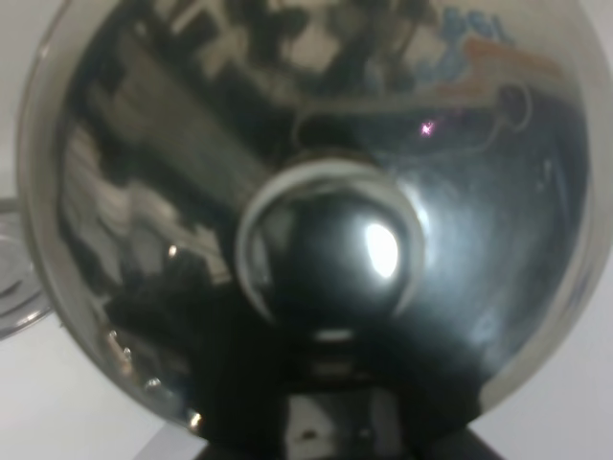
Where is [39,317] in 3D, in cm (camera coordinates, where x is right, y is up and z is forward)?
(-13.7, -4.3, 30.1)

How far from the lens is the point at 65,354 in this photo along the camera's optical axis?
34.9 centimetres

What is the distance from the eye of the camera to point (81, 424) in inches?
17.74

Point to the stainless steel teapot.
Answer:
(316, 220)

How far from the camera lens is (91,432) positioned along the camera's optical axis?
0.48 m

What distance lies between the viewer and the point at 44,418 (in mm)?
402

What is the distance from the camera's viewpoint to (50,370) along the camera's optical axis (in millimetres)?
353

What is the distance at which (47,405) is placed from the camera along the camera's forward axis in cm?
39.0

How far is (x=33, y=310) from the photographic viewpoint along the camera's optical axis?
11.54 inches

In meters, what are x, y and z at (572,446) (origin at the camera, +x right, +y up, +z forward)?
(0.206, -0.163, 0.448)

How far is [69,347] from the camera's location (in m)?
0.35
